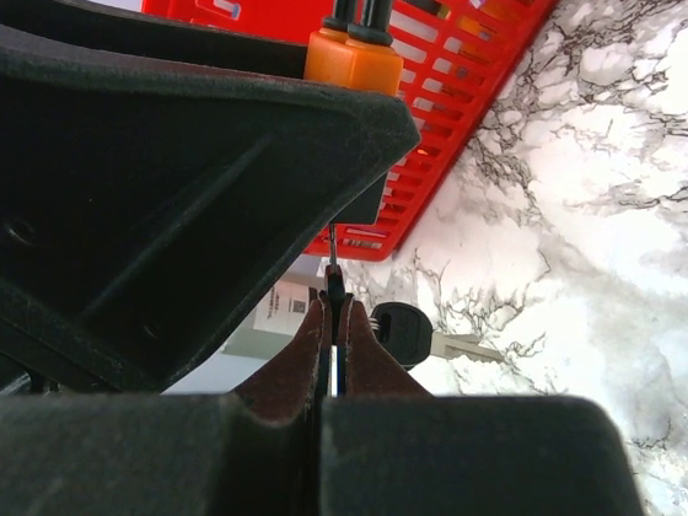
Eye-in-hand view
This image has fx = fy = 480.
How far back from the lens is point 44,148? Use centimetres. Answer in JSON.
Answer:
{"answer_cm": 7.8}
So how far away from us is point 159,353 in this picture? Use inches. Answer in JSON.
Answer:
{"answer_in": 3.8}
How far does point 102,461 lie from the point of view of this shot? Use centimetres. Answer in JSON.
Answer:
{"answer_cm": 3.2}
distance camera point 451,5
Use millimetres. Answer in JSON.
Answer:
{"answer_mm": 288}
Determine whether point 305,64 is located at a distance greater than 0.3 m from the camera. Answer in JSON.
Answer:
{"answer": false}
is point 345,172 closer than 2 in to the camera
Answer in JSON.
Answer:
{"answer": false}
